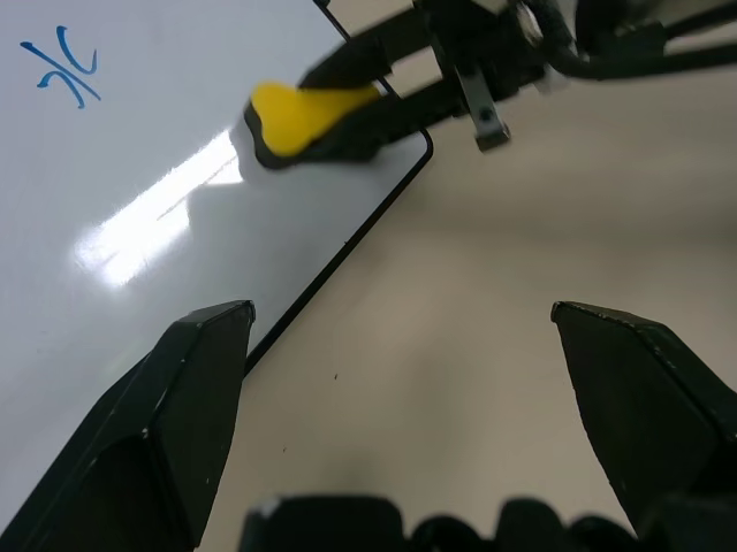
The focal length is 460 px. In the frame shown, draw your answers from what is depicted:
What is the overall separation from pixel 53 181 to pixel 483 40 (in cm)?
16.1

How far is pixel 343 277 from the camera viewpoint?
0.690ft

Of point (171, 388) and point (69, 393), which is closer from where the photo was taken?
point (171, 388)

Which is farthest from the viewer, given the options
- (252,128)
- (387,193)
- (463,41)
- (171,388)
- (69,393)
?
(387,193)

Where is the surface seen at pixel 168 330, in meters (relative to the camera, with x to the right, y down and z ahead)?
(-0.033, 0.009, 0.076)

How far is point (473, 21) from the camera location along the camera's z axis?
0.538 ft

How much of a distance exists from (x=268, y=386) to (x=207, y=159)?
9.7 cm

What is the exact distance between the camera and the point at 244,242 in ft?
0.62

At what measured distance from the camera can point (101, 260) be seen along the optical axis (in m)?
0.16

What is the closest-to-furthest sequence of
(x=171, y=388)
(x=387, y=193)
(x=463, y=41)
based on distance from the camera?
(x=171, y=388) → (x=463, y=41) → (x=387, y=193)

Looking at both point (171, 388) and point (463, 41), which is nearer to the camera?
point (171, 388)

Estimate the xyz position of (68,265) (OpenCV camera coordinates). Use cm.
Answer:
(-10.1, -0.5, 15.2)

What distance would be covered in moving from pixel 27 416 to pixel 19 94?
4.35 inches

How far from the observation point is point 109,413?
61 millimetres

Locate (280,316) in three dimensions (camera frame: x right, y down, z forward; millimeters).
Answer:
(-36, 15, 187)

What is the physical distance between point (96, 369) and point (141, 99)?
10.8 cm

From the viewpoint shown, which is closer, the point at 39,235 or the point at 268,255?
the point at 39,235

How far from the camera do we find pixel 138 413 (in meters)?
0.06

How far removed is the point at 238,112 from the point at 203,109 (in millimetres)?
16

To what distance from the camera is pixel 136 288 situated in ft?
0.53

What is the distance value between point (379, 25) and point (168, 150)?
103mm

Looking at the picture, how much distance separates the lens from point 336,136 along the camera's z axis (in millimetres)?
207

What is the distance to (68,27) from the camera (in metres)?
0.17
